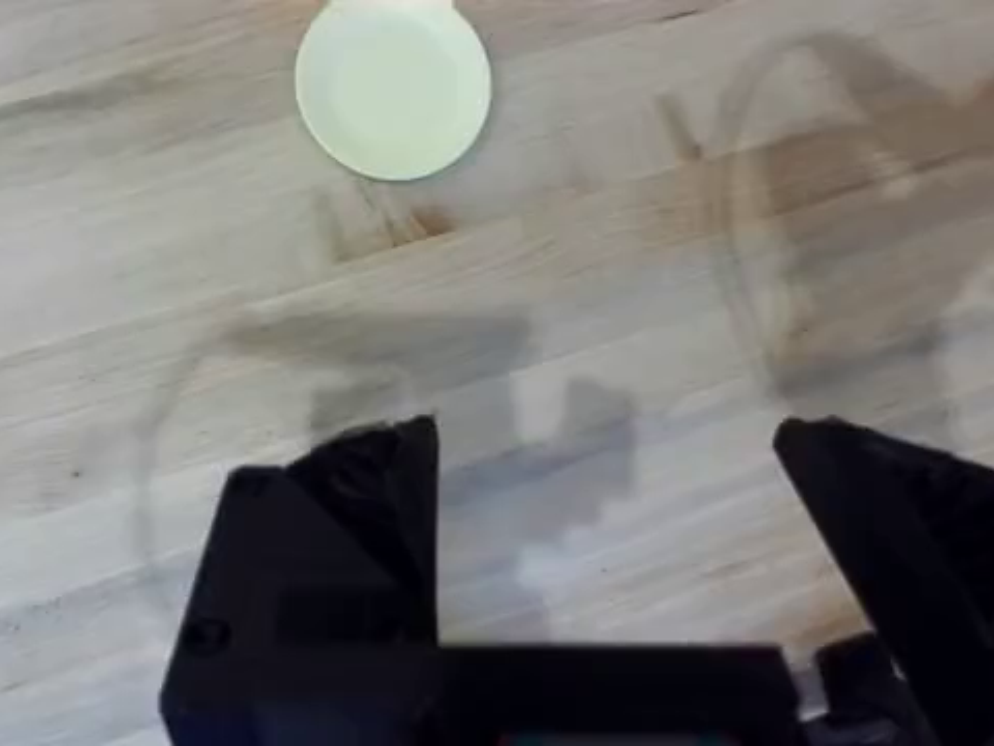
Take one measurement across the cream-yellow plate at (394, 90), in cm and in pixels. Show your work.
Physical size ≈ 11.3 cm
Opposite edges: (297, 90), (489, 90)
Size in pixels = 489 - 297 = 192 px
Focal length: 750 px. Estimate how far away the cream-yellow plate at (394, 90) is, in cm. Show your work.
Distance = focal length × physical size / size in pixels = 750 × 11.3 / 192 = 44.1 cm
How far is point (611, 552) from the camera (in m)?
0.466
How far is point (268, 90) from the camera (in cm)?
44.3
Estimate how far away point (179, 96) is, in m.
0.438
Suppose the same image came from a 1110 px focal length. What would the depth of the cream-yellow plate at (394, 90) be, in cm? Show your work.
Distance = focal length × physical size / size in pixels = 1110 × 11.3 / 192 = 65.3 cm
